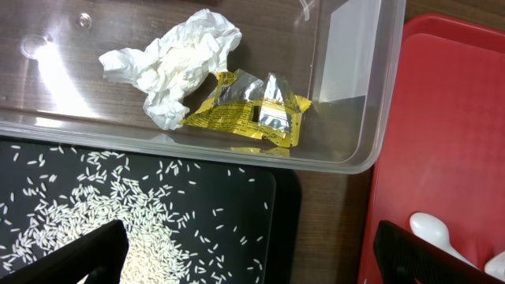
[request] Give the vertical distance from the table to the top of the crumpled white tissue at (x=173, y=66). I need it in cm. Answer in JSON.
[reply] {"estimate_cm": 4.3}
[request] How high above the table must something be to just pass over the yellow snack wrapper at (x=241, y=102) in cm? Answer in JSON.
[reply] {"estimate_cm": 5.8}
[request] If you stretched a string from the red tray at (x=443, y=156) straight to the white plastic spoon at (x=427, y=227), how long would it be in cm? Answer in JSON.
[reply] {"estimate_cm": 7.9}
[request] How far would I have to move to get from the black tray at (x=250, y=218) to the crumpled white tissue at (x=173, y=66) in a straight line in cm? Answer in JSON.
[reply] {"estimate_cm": 14.6}
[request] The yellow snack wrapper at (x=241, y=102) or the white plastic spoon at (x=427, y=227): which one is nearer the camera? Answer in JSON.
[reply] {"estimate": "yellow snack wrapper"}
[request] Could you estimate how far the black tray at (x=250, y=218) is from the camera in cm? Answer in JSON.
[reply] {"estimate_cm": 23.6}
